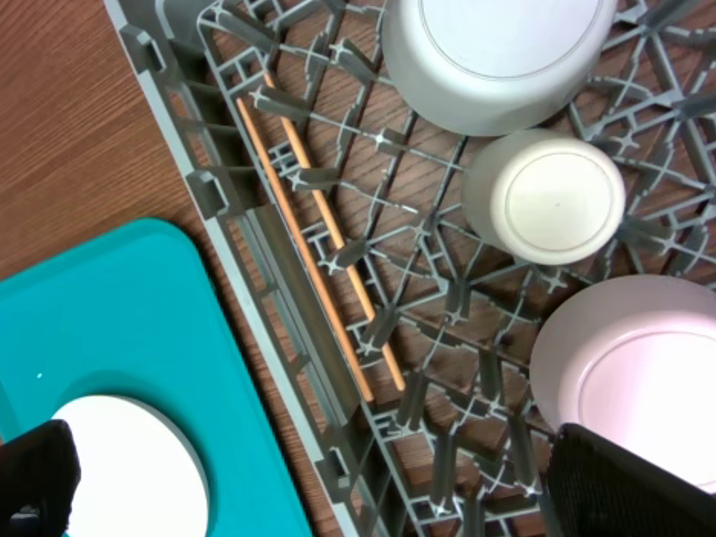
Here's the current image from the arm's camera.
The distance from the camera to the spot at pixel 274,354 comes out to 295 mm.
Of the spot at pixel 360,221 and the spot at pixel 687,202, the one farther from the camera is the spot at pixel 360,221.
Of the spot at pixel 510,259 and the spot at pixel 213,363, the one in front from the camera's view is the spot at pixel 510,259.
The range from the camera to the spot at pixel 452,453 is 376 mm.
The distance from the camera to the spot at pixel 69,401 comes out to 454 mm.
